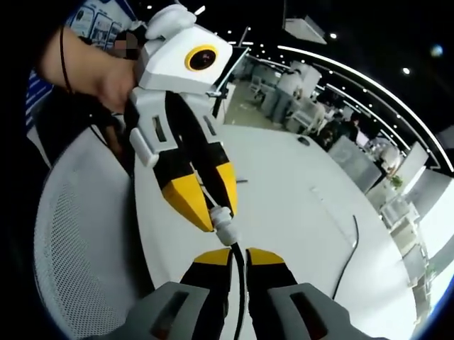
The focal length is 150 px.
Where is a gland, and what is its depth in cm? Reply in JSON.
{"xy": [223, 222], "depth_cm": 10.6}
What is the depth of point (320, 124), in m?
2.720
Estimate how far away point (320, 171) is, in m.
0.708
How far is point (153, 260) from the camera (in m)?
0.208
